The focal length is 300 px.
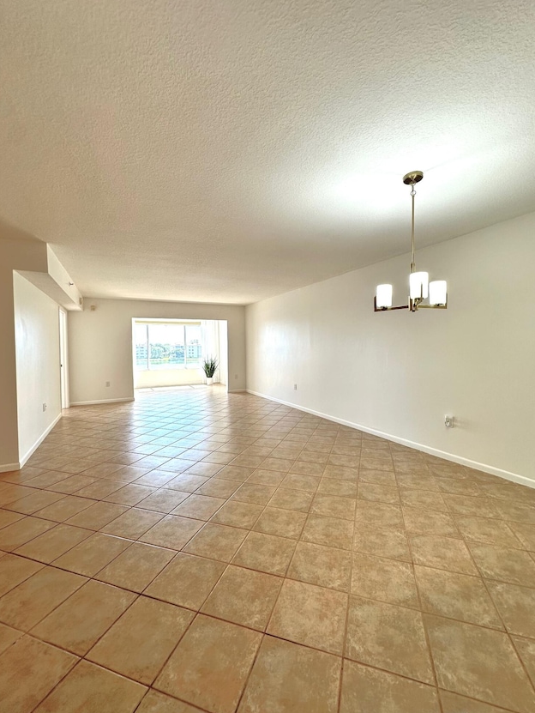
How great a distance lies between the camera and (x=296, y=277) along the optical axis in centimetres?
514

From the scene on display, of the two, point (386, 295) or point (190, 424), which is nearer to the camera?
point (386, 295)

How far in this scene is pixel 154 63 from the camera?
1184 millimetres

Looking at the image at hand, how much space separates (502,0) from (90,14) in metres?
1.37

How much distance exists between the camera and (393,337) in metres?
4.08

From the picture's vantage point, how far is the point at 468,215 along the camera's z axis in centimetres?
273

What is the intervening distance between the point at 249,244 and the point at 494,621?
3457 mm

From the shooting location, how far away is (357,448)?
3925 millimetres

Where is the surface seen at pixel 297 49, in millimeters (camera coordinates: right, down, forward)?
(112, -1169, 1142)

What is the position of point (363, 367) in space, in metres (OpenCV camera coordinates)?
(1.45, 0.17, 4.61)

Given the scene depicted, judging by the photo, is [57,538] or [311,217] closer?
[57,538]

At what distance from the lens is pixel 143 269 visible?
177 inches

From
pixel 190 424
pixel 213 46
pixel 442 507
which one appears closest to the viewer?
pixel 213 46

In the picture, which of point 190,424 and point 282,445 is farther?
point 190,424

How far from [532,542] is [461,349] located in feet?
5.98

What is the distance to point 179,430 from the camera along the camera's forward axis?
16.2 feet

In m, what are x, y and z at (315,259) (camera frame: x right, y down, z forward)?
(0.65, -1.31, 4.07)

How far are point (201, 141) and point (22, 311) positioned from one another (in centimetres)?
326

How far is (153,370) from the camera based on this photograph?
9.78 metres

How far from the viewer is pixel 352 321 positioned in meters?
4.78

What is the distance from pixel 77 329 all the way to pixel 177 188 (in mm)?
6072

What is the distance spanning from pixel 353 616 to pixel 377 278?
3.86 meters

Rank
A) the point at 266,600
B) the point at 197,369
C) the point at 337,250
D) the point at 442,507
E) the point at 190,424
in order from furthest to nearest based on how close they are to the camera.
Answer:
the point at 197,369, the point at 190,424, the point at 337,250, the point at 442,507, the point at 266,600
